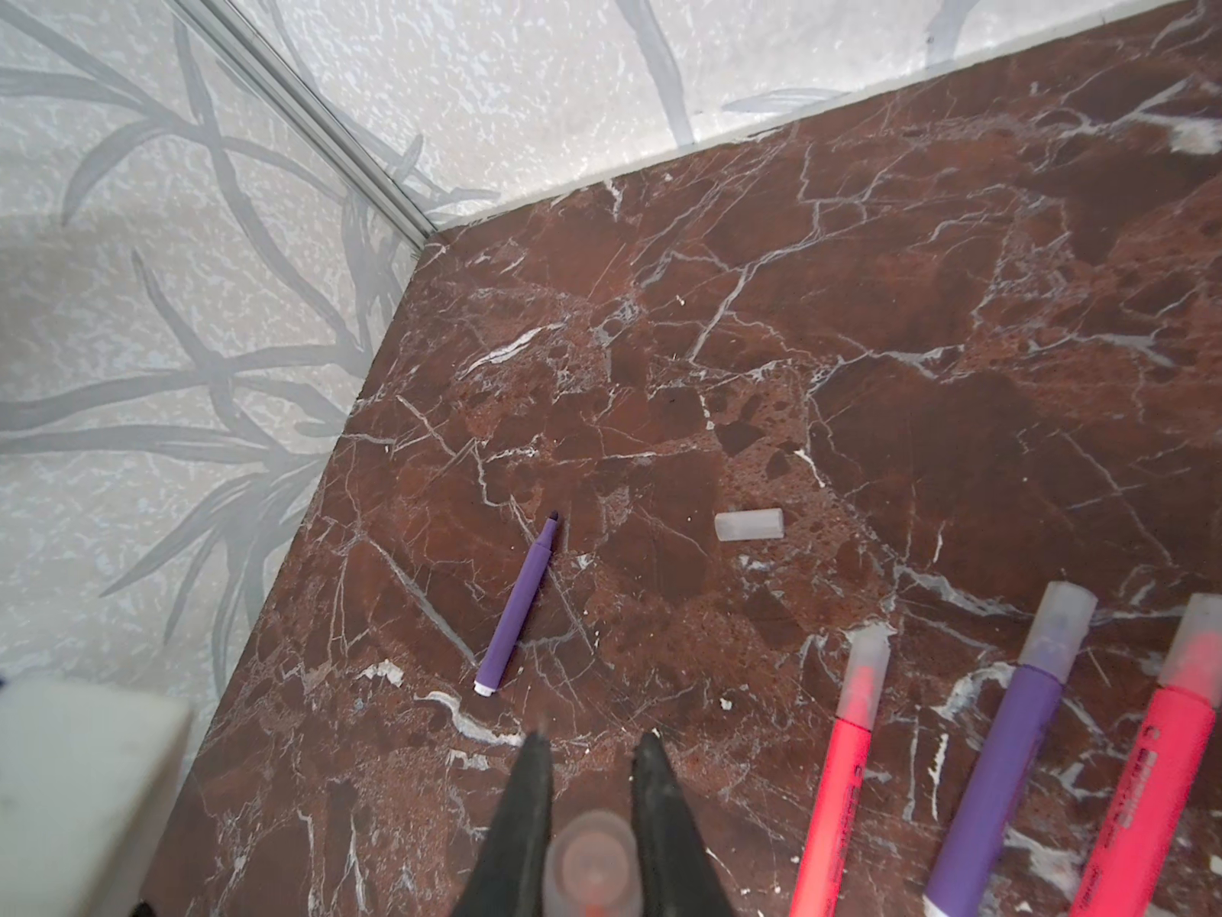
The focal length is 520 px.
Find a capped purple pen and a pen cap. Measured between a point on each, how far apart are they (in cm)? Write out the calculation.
Capped purple pen: at (1006, 755), depth ≈ 20.2 cm
Pen cap: at (591, 866), depth ≈ 6.4 cm
Offset in the image plane ≈ 17.6 cm
Depth offset = 20.2 - 6.4 = 13.8 cm
Distance = √(offset in the image plane² + depth offset²) = √(17.6² + 13.8²) = 22.4 cm
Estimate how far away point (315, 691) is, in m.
0.441
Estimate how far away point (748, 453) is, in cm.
32.2
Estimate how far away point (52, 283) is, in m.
0.446
